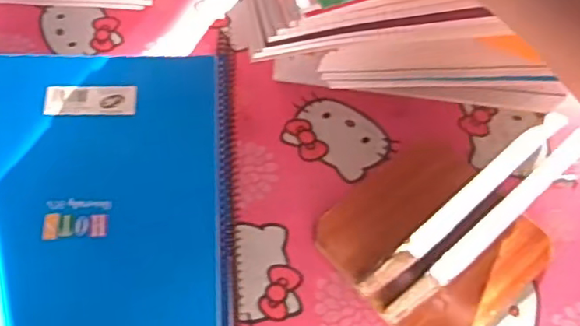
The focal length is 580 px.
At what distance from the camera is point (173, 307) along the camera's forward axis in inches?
15.31

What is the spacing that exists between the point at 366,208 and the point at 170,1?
0.923ft

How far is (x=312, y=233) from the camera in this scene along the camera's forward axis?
485 millimetres

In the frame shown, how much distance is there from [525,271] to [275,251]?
0.630 feet

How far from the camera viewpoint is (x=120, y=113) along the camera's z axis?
44.8 centimetres

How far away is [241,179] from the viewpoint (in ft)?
1.631

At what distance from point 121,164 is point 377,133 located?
0.230 meters

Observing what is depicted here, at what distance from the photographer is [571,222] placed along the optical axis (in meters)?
0.522

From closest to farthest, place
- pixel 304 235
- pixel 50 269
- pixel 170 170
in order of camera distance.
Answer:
pixel 50 269, pixel 170 170, pixel 304 235

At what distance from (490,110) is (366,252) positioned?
0.189m

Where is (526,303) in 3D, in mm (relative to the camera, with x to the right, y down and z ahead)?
(174, 105, 486)

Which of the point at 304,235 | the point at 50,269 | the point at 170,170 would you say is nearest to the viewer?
the point at 50,269

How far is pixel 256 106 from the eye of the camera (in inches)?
21.05

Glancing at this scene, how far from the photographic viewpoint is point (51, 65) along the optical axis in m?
0.460

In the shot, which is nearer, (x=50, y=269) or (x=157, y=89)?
(x=50, y=269)

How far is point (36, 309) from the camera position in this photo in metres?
0.369

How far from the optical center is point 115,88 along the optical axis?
45.6 cm

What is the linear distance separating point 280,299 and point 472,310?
141 millimetres

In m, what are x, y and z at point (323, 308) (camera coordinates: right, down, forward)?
(0.023, 0.110, 0.461)

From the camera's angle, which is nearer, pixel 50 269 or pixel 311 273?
pixel 50 269

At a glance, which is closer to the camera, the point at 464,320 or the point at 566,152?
the point at 566,152

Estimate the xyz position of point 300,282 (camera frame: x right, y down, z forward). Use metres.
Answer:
(0.005, 0.092, 0.469)

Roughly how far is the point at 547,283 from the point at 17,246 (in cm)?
39.9
